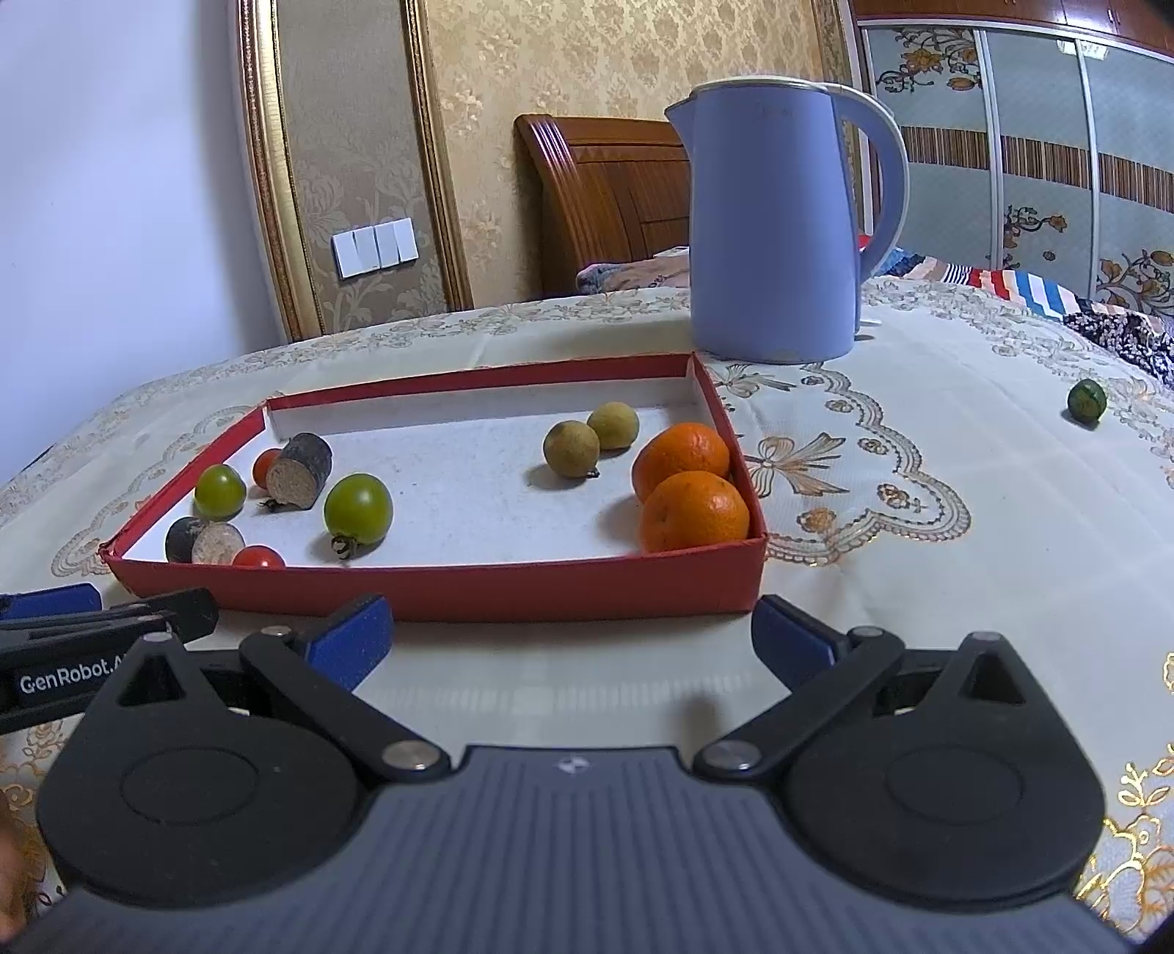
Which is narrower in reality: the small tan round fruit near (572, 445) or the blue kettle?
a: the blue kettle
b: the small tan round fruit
b

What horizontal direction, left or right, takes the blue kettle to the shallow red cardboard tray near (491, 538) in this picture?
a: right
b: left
b

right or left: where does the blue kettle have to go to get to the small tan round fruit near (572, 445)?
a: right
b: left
b

